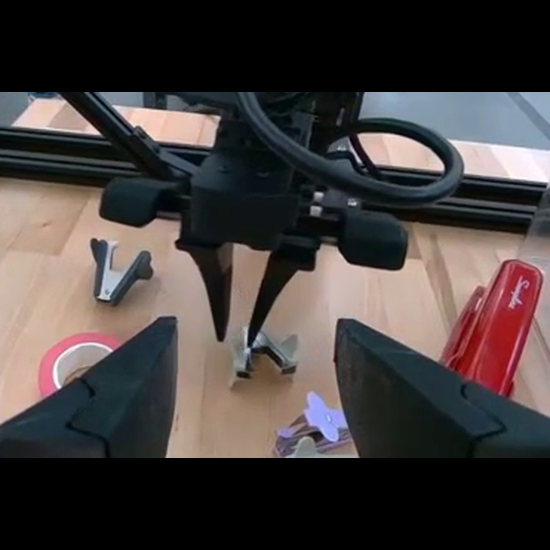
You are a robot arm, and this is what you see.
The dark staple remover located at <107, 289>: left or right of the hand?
left
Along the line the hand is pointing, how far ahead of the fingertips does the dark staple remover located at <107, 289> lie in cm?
around 25.0 cm
